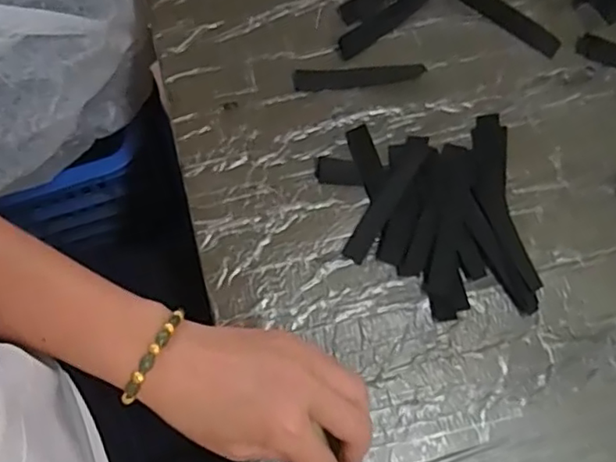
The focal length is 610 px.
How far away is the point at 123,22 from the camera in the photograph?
0.479 meters

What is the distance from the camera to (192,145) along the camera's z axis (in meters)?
0.411

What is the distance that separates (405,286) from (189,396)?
15.9 cm

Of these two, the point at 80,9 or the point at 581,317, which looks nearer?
the point at 581,317

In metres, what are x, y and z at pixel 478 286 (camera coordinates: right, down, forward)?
(0.112, 0.036, 0.404)

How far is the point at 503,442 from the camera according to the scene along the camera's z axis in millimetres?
379

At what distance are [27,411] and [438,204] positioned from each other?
27.4 centimetres

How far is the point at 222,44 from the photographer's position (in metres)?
0.430

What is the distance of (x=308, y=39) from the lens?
43.2 centimetres

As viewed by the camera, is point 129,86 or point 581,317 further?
point 129,86

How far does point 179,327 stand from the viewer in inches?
13.40

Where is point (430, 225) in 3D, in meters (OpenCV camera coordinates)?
(0.081, -0.004, 0.406)

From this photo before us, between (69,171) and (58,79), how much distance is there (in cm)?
16.0

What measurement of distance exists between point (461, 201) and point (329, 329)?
12.5 cm

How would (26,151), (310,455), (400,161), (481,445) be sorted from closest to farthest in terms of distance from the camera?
1. (310,455)
2. (481,445)
3. (400,161)
4. (26,151)

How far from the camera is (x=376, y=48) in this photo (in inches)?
17.34

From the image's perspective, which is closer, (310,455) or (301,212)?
(310,455)

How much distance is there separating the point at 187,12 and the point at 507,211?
0.266 m

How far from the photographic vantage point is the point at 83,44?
1.515ft

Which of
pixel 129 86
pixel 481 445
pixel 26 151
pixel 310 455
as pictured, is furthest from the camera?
pixel 129 86

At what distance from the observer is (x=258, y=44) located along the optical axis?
0.431 metres

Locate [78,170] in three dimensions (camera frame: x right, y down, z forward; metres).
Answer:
(-0.231, -0.061, 0.602)

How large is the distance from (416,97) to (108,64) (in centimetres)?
24.5
